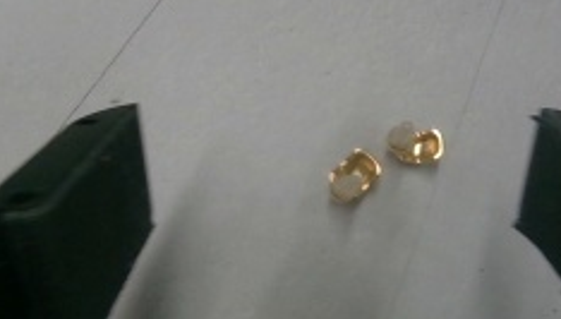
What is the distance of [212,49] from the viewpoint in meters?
0.145

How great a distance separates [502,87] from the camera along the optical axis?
0.151 metres

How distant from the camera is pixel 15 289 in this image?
0.076 meters

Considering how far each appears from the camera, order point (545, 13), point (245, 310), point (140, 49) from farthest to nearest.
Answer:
point (545, 13) > point (140, 49) > point (245, 310)

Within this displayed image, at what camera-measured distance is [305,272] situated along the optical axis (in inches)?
4.73

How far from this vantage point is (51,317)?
7.6cm

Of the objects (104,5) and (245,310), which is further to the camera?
(104,5)

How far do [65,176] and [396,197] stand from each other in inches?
3.19

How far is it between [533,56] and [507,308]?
0.081m

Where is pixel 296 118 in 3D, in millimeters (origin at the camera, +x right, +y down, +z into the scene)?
(4, -11, 138)

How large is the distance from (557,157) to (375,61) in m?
0.069

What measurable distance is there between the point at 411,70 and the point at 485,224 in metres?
0.049

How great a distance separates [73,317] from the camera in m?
0.078

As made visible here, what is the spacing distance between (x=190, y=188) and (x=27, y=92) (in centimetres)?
4.8

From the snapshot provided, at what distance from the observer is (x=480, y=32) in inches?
6.31

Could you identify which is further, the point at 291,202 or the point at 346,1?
the point at 346,1

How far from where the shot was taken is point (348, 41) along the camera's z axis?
0.151m

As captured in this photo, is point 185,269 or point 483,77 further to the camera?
point 483,77

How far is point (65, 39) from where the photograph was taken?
0.141m

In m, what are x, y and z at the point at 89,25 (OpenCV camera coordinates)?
(-0.051, -0.036, 0.144)

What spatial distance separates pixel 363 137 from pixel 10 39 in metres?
0.096

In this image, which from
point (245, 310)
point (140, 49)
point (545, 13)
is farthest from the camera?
point (545, 13)

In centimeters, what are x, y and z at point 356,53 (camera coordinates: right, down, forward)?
(2.2, -3.0, 15.0)
